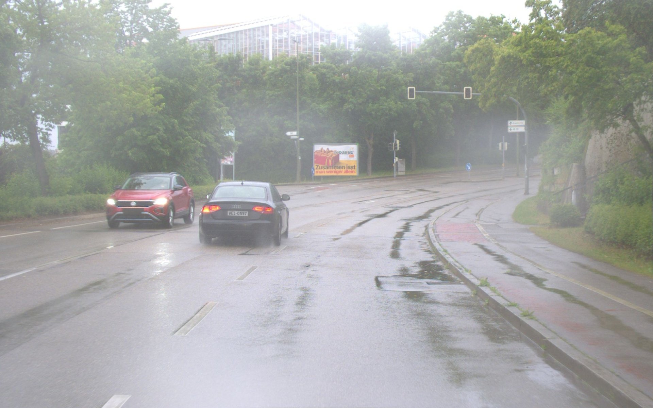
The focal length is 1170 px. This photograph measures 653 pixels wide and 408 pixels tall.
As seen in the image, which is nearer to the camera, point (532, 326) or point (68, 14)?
point (532, 326)

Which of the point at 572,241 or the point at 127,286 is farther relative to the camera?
the point at 572,241

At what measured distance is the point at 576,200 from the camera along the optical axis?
116ft

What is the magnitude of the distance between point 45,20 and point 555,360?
1231 inches

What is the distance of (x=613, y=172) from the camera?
2892 centimetres

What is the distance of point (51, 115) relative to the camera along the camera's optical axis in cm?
3670

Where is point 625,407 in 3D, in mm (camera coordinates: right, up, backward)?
(2022, -1386, -7818)

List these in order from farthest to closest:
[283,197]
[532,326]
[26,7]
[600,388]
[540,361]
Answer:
[26,7], [283,197], [532,326], [540,361], [600,388]

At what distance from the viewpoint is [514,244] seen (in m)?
24.8

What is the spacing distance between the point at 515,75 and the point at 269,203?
5744 millimetres

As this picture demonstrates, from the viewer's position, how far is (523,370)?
9548 millimetres

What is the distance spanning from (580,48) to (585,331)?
12.6 metres

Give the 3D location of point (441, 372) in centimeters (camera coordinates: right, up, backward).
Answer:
(93, -136, -925)

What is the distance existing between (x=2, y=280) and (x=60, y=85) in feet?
72.8

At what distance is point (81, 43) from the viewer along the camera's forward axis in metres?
36.9

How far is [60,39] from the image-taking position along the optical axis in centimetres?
3751

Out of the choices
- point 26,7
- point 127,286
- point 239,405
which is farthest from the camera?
point 26,7

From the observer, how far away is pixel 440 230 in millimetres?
31067

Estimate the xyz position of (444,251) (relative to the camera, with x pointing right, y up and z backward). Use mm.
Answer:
(2494, -1067, -24207)

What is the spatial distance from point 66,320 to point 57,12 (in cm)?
2774

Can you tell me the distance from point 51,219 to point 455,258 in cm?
1600

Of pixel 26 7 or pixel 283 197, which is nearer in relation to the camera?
pixel 283 197

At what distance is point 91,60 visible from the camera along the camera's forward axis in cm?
4004
